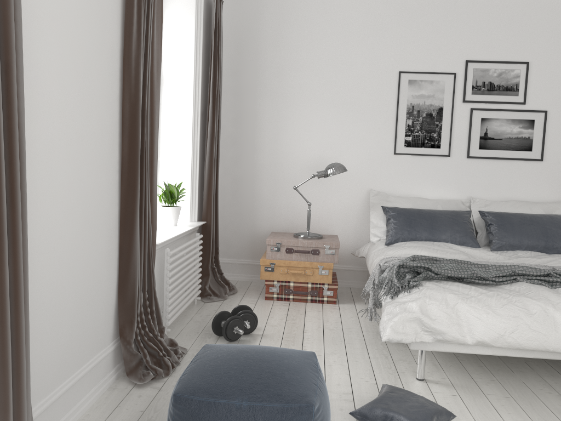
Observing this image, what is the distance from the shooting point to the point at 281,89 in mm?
4877

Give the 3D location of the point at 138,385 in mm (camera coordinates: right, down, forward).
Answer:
(-749, 926, 2569)

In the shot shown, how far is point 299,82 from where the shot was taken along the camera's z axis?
486cm

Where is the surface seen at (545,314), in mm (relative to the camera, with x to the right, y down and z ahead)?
(1424, 560, 2607)

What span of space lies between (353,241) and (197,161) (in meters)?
1.79

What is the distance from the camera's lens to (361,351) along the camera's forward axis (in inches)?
126

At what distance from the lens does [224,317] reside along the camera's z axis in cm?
337

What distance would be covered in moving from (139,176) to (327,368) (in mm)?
1557

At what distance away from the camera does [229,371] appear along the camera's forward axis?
1.83m

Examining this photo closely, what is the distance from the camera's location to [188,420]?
5.55ft

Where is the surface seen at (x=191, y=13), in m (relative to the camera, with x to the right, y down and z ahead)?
(-0.74, -1.64, 4.06)

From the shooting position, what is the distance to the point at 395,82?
15.7ft

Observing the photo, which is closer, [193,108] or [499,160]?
[193,108]

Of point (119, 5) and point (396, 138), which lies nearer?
point (119, 5)

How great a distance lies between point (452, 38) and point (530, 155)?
136cm

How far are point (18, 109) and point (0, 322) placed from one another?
635 millimetres

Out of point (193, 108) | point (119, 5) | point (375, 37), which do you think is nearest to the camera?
point (119, 5)

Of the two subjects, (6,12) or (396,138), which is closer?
(6,12)

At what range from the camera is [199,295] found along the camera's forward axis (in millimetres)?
4393

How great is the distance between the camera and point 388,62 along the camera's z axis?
15.7ft

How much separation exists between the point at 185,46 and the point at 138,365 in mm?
2649

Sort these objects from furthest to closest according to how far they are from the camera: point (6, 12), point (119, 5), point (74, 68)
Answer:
point (119, 5) → point (74, 68) → point (6, 12)

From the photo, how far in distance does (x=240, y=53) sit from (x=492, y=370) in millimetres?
3604
